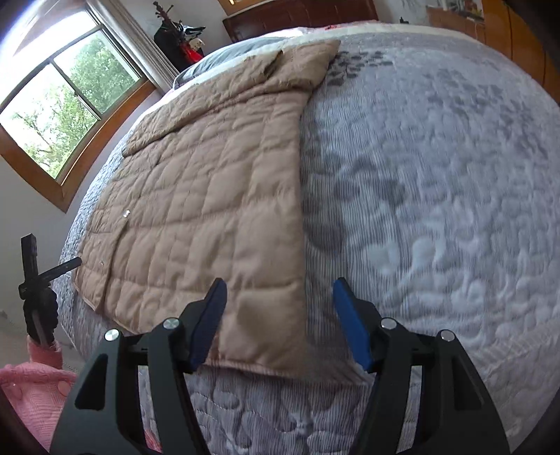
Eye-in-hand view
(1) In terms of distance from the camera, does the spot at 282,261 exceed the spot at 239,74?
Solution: No.
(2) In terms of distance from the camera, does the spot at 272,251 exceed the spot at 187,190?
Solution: No.
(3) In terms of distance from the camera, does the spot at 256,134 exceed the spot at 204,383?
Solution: Yes.
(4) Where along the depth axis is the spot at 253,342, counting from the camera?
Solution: Roughly 0.105 meters from the viewpoint.
